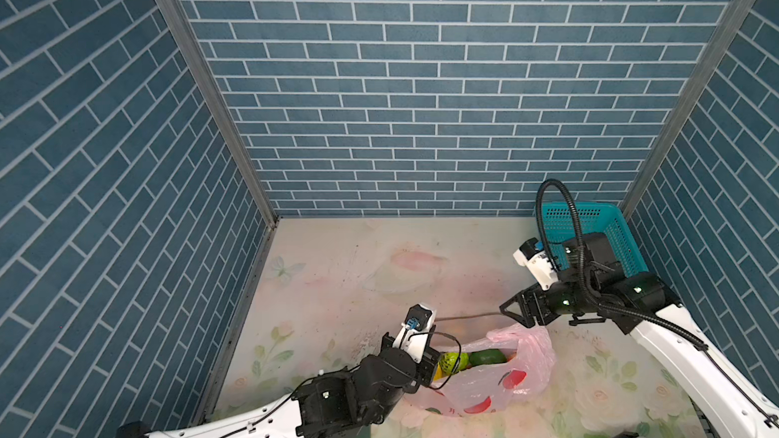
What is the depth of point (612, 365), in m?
0.92
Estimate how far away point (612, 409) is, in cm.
85.0
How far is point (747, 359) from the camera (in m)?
0.78
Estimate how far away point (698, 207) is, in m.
0.93
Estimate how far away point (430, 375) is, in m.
0.60
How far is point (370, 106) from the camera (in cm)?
97.4
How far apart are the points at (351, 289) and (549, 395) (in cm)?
59.6
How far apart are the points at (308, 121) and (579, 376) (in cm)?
96.8
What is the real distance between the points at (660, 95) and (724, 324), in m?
0.59
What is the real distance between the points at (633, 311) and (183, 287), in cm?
89.9
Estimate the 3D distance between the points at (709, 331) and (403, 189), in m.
0.91
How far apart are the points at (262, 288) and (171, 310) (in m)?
0.28
